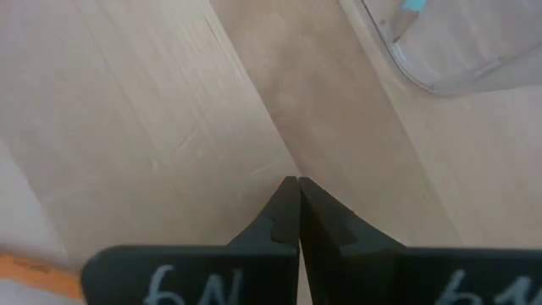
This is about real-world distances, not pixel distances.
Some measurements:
distance from point column 397, row 228 to point column 110, row 158: 5 in.
straight-line distance point column 218, row 218 to point column 36, row 151: 3 in.
point column 471, row 215 depth: 4 in.
viewer distance to point column 397, row 228: 4 in.
